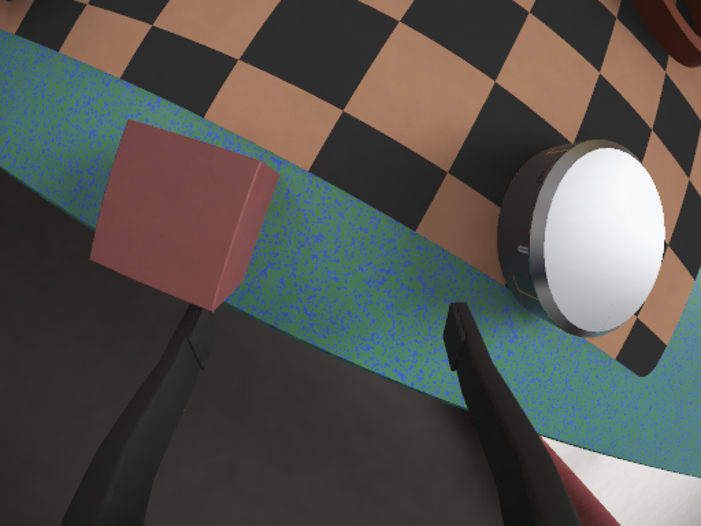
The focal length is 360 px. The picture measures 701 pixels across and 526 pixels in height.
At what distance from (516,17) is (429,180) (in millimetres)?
100

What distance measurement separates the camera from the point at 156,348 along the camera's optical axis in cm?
41.1

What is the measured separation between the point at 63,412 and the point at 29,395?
38 millimetres

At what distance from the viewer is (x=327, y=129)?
0.455 feet

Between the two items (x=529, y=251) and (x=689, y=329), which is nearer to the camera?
(x=529, y=251)

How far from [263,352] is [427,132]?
50.5 cm

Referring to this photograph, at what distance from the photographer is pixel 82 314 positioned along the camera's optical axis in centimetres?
37.1

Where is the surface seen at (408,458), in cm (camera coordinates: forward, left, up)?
(46.1, -8.4, -28.1)

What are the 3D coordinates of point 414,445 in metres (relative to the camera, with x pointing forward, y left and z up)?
(0.503, -0.099, -0.284)

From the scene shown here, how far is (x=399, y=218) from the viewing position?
14.7 cm

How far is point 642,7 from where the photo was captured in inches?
5.17

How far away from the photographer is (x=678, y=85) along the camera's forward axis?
5.78 inches

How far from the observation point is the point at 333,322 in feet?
0.50

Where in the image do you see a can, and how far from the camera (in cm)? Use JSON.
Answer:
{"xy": [581, 236], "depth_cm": 11.8}

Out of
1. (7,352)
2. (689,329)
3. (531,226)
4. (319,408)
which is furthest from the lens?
(319,408)

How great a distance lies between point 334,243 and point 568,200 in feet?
0.31

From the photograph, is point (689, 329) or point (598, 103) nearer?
point (598, 103)

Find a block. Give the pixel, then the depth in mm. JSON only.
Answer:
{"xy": [181, 214], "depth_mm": 95}

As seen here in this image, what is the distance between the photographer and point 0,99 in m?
0.12
